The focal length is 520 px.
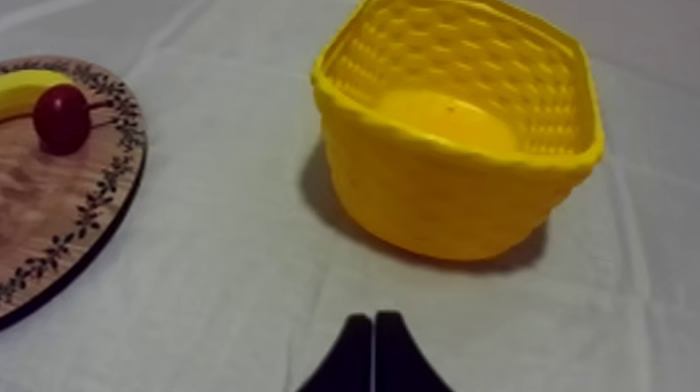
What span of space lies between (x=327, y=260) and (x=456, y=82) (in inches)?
8.76

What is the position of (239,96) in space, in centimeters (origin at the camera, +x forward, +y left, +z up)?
(43.5, 9.6, 8.5)

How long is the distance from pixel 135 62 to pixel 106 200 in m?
0.19

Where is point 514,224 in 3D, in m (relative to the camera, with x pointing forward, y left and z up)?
(0.300, -0.098, -0.017)

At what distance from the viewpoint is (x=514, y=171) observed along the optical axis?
0.842 feet

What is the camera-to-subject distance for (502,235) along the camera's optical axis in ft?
1.01

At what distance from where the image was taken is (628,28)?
0.58m

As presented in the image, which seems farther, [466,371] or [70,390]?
[466,371]

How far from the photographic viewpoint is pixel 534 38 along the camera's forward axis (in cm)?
40.6

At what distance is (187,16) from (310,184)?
0.935ft

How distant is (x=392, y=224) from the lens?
31.7 cm

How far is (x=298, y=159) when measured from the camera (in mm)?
389

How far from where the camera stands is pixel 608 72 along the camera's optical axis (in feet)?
1.92

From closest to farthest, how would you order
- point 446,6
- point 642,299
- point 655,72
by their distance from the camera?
1. point 642,299
2. point 446,6
3. point 655,72

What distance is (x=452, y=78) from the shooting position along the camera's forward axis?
17.94 inches

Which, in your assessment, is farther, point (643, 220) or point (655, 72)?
point (655, 72)

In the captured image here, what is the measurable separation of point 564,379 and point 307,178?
0.737 feet

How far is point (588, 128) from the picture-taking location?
0.993 ft

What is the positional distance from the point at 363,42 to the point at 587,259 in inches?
9.34

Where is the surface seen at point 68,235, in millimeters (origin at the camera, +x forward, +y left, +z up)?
(301, 183, -24)

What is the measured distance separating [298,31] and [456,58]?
17.9cm

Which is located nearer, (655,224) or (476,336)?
(476,336)

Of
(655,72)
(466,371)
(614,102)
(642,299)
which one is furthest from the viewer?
(655,72)
